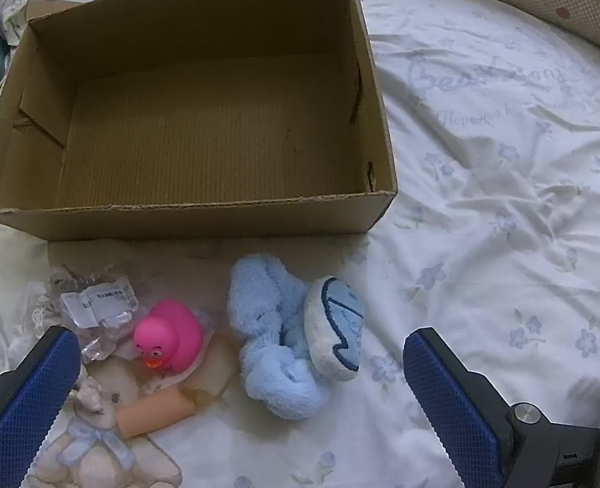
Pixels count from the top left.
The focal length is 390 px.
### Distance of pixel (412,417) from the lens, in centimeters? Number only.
21.7

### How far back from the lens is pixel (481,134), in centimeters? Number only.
32.8

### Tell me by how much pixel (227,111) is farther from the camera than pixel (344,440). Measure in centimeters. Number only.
11.1

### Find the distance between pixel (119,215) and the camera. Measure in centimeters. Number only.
21.9

